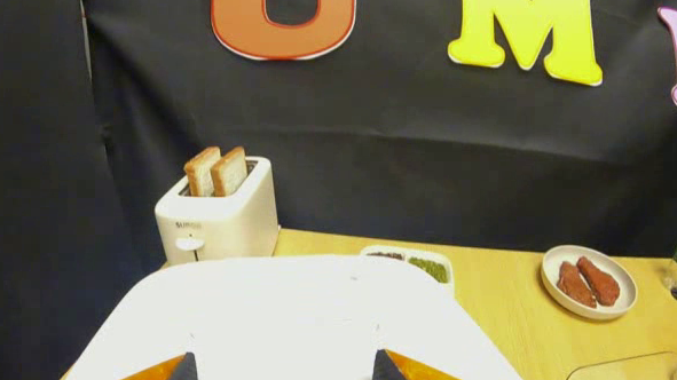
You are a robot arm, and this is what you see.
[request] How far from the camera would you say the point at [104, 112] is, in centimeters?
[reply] The camera is 63.1 cm from the point at [104, 112].
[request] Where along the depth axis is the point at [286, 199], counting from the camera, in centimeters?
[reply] Looks like 69.5 cm.
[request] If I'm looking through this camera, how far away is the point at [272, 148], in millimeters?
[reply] That's 660 mm.
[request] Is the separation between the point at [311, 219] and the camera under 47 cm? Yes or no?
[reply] No
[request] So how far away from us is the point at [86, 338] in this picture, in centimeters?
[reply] About 63.9 cm from the camera.
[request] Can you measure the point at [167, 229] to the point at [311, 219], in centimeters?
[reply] That's roughly 34.1 cm.
